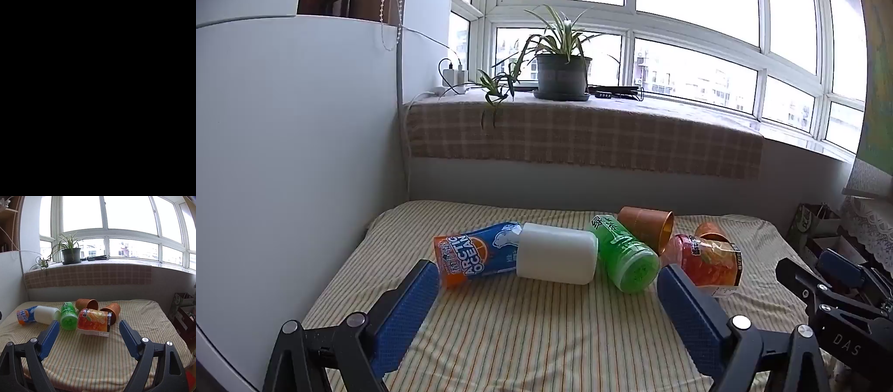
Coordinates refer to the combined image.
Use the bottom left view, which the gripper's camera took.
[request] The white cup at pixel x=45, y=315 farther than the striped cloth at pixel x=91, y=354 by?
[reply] 7.7cm
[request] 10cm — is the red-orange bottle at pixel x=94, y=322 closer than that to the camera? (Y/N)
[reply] N
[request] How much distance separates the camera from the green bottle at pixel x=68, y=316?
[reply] 28.3cm
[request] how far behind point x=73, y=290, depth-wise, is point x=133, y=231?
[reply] 45.0cm
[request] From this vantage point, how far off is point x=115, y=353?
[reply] 21.4cm
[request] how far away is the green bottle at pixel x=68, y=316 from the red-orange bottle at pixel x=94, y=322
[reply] 9.4cm
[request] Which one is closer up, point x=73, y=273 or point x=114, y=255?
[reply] point x=73, y=273
